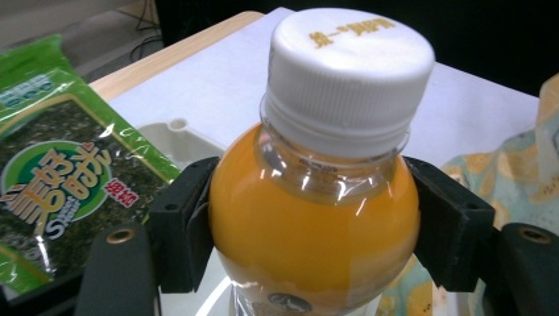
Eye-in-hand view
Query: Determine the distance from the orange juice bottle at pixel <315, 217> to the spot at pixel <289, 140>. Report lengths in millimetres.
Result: Best guess: 18 mm.
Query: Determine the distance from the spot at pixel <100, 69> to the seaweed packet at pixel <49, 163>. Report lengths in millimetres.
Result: Best guess: 1570 mm.
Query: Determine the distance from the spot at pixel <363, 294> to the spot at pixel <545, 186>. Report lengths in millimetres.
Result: Best guess: 171 mm.
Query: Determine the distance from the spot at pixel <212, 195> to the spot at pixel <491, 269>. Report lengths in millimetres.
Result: Best guess: 71 mm.
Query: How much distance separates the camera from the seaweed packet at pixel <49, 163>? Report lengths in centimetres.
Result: The camera is 16.7 cm from the seaweed packet at pixel <49, 163>.
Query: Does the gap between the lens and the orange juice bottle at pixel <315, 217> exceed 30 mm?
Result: Yes
